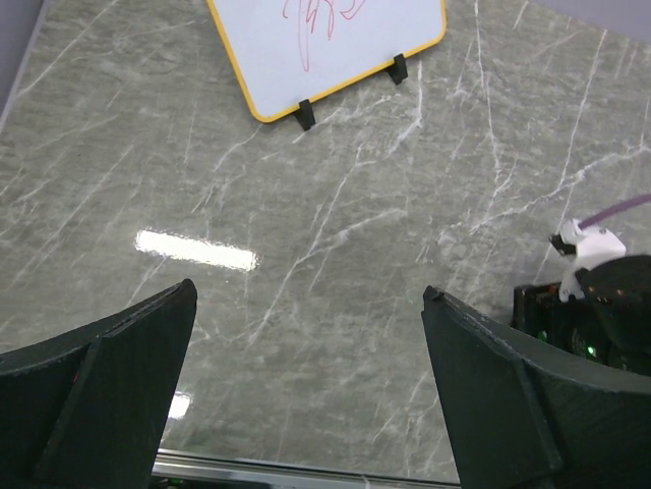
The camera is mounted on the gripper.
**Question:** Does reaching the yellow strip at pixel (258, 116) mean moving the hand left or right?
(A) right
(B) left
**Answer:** (B)

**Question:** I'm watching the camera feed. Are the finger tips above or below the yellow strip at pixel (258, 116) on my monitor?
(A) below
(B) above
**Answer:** (A)

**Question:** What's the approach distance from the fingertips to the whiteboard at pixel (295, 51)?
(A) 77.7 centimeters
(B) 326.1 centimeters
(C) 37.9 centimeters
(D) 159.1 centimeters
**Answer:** (C)

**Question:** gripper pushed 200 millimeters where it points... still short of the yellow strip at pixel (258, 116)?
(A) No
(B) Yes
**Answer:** (B)

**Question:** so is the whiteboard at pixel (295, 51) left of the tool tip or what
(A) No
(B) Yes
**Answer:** (B)

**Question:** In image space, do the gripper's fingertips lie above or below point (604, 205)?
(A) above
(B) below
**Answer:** (B)

